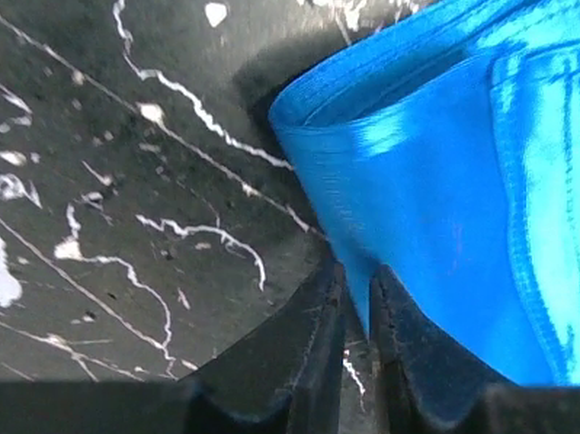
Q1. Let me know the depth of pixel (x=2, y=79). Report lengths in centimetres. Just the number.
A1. 13.6

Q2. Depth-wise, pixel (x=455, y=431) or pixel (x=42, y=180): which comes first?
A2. pixel (x=455, y=431)

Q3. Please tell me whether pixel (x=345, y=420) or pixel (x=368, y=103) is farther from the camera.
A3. pixel (x=345, y=420)

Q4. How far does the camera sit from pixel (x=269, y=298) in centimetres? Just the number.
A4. 17.9

